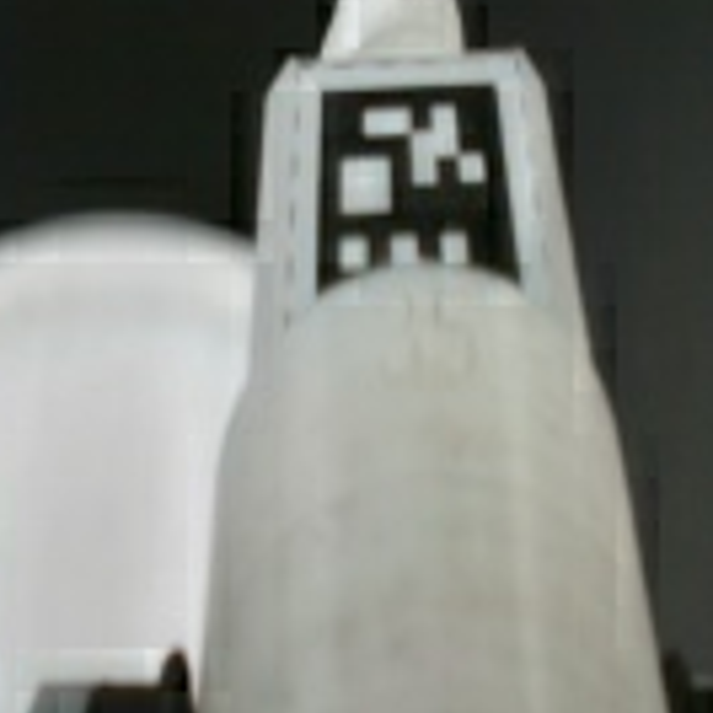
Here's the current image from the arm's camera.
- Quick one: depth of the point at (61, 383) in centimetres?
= 18.9
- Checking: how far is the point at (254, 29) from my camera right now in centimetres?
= 21.7
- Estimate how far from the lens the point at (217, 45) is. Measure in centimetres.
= 21.5
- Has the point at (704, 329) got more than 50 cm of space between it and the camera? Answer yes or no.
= no
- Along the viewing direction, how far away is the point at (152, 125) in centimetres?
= 20.9
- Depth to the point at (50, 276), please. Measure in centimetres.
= 18.7
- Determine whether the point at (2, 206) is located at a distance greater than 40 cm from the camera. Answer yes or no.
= no
